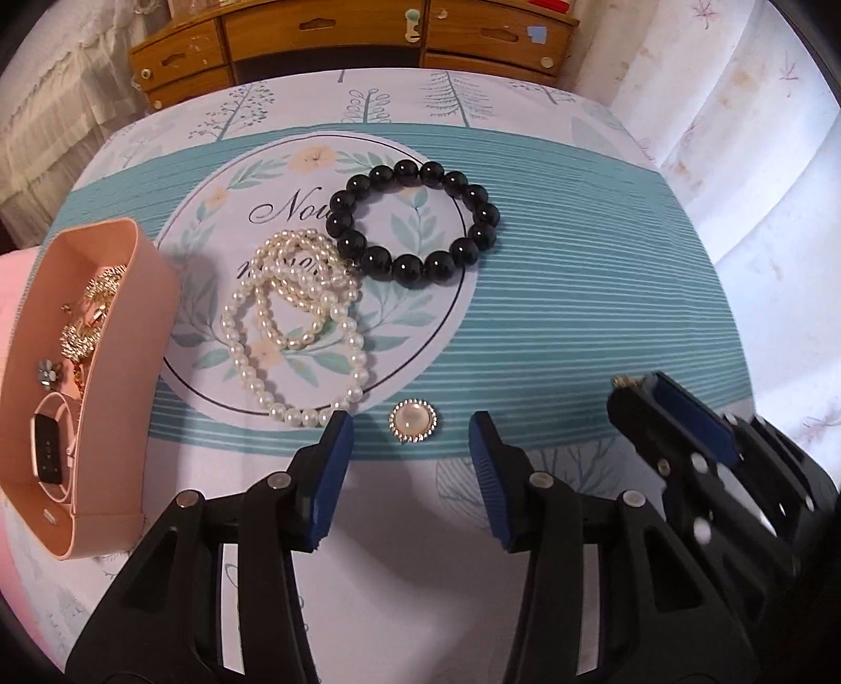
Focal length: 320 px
the small flower located at <314, 158> depth value	0.192 m
the round pendant located at <413, 419> grasp width	0.019 m
camera-to-round pendant located at <413, 419> distance	0.128 m
